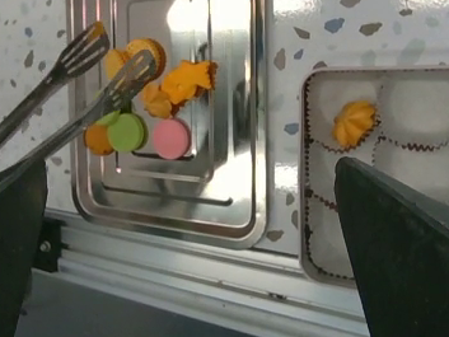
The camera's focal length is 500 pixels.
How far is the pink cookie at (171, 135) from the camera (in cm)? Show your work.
True size ≈ 4.4 cm
Edge pixels: (171, 118), (171, 159)
Size in pixels = 159 - 118 = 41 px
Distance from the camera = focal length * true size / size in pixels = 500 * 4.4 / 41 = 53.7 cm
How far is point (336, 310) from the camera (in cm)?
46.2
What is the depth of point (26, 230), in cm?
13.1
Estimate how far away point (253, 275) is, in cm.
50.6
